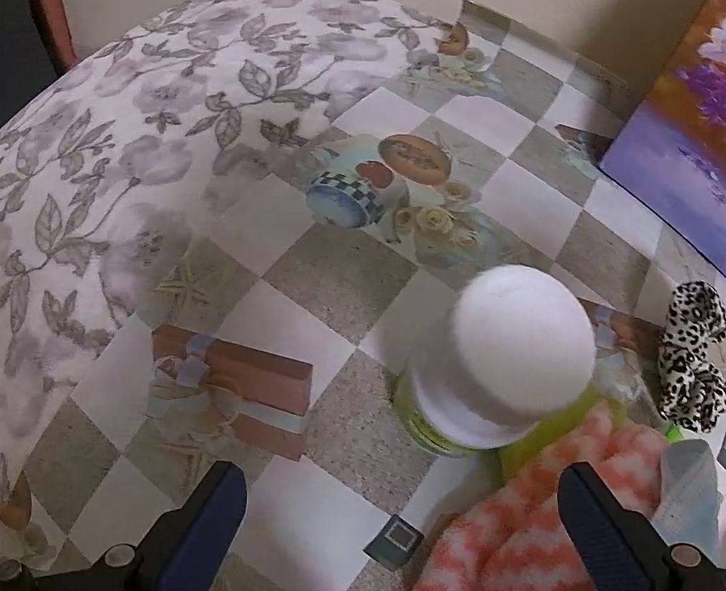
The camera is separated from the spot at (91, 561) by 163 millimeters.
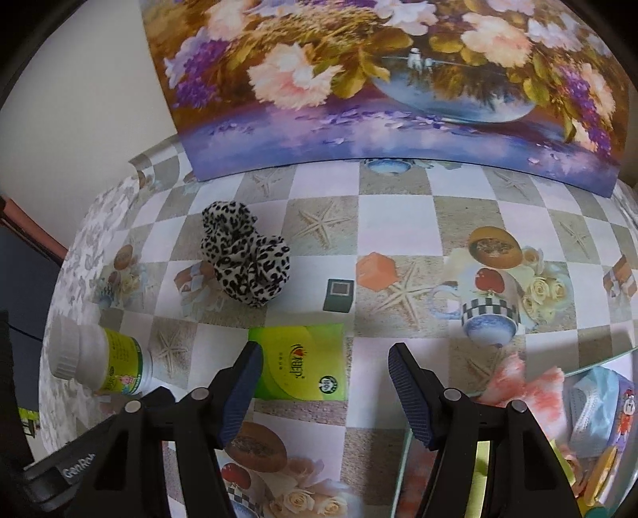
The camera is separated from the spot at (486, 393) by 98 millimeters.
